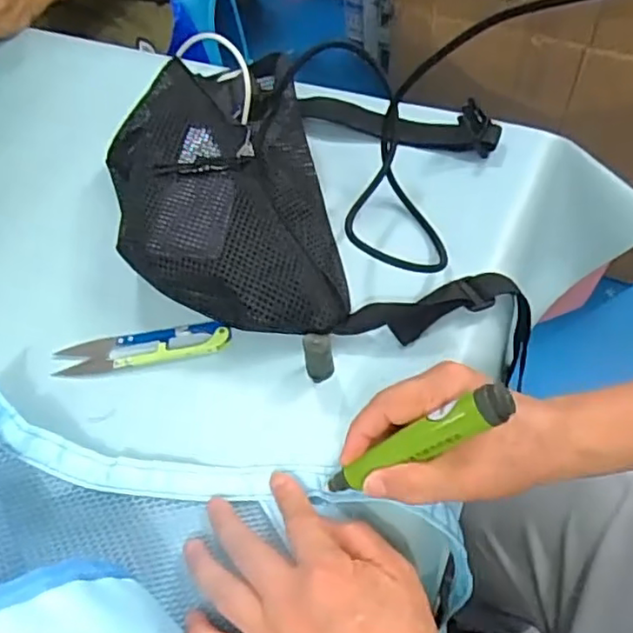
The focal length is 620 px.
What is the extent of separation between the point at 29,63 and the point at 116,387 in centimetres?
40.3

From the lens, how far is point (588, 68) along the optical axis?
990 mm

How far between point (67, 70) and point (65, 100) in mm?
44

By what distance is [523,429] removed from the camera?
30.7cm

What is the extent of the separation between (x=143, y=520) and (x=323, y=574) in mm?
122

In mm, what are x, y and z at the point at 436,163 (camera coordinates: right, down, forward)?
(97, -123, 502)

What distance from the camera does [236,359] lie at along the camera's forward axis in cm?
40.8

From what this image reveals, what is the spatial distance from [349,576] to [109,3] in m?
0.842

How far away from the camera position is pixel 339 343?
406 millimetres

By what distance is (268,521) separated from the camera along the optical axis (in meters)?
0.344

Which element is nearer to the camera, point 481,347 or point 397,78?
point 481,347

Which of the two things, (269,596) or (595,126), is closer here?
(269,596)

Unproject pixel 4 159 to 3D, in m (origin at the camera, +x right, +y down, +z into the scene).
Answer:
(-0.278, -0.140, 0.555)

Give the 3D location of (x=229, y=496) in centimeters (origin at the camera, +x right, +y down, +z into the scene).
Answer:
(-5.0, 10.2, 35.4)

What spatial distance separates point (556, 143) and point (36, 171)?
44.7 centimetres

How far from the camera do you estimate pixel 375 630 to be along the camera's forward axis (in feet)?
0.887

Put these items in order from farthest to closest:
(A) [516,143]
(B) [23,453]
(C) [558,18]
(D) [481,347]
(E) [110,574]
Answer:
(C) [558,18] → (A) [516,143] → (D) [481,347] → (B) [23,453] → (E) [110,574]

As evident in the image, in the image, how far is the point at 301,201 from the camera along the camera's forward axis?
1.448 ft

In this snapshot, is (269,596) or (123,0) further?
(123,0)

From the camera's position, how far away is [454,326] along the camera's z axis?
406 mm

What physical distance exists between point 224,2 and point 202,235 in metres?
1.186

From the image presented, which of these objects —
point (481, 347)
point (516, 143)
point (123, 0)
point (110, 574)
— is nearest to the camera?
point (110, 574)

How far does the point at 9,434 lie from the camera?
357mm
